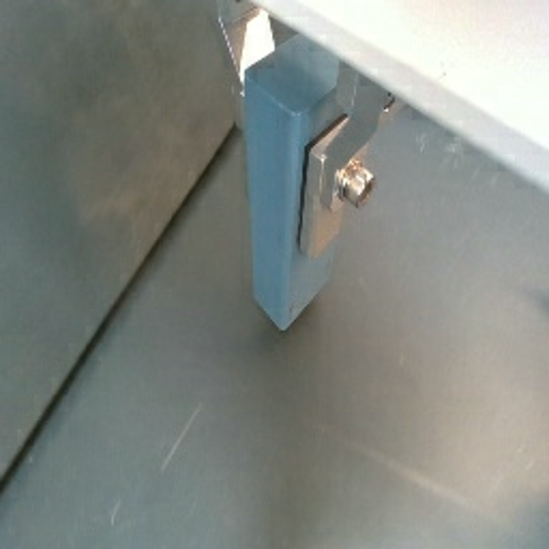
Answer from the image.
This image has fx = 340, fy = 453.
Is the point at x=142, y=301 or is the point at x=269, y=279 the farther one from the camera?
point at x=142, y=301
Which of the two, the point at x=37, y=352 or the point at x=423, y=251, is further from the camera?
point at x=423, y=251
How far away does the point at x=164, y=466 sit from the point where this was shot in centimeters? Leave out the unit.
16.4
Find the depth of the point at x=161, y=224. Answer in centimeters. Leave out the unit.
22.9
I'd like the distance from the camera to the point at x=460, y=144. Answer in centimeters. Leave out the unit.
27.7
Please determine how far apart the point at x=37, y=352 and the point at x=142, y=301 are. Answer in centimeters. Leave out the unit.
5.9
